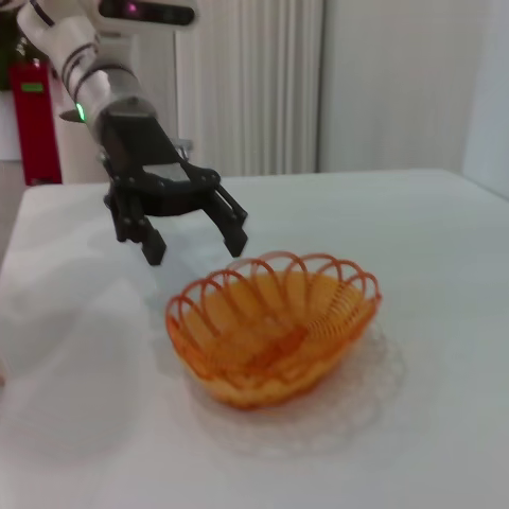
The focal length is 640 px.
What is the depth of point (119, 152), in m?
0.48
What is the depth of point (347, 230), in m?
0.70
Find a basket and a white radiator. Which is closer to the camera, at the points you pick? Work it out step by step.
Basket: pixel (263, 328), depth ≈ 47.7 cm
White radiator: pixel (248, 63), depth ≈ 162.9 cm
Depths: 47.7 < 162.9
Closer to the camera: basket
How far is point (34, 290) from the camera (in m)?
0.55
